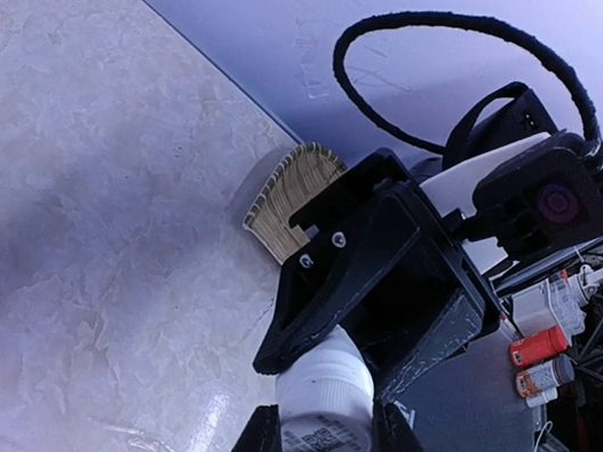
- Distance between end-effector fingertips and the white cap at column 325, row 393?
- 0.3in
